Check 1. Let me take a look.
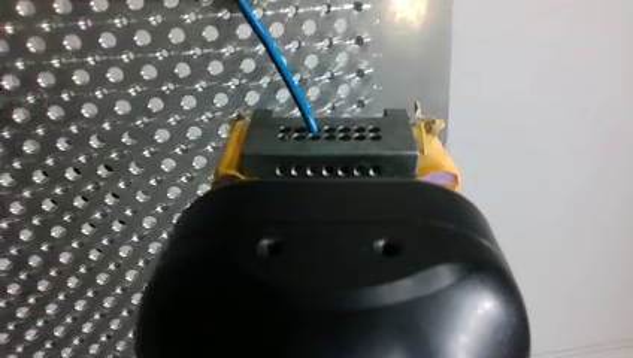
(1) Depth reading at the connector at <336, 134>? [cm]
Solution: 12 centimeters.
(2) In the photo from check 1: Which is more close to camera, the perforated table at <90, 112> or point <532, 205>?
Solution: The perforated table at <90, 112>.
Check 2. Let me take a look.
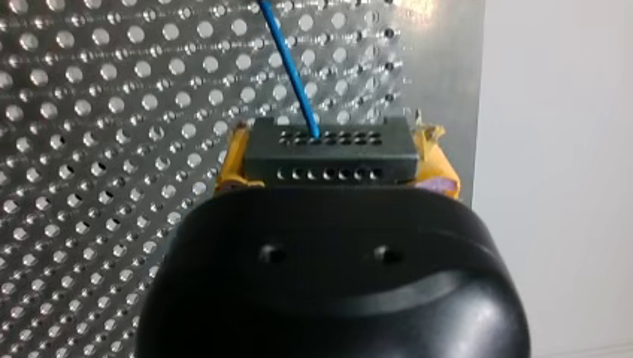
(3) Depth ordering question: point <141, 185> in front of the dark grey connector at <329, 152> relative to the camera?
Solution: No.
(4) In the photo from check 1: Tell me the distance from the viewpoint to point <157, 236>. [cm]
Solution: 31 centimeters.
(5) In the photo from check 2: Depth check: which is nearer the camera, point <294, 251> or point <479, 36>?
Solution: Point <294, 251>.
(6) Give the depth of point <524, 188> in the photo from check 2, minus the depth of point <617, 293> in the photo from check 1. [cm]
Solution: -95 centimeters.
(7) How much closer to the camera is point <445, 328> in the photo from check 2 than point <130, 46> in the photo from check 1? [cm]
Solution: 21 centimeters.
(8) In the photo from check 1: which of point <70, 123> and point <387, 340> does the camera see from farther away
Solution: Point <70, 123>.
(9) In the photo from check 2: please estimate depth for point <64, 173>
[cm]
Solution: 29 centimeters.
